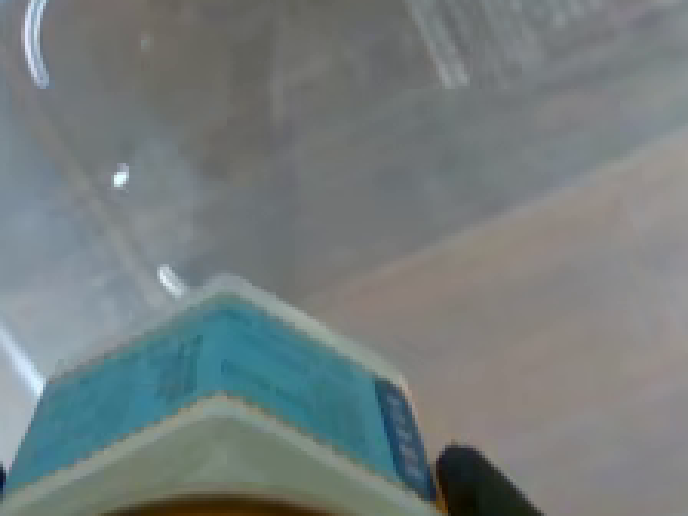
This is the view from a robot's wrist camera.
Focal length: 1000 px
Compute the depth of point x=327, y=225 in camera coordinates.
Roughly 9.8 inches from the viewpoint.
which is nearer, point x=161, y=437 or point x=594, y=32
I'd say point x=161, y=437.
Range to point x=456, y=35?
9.1 inches or so.
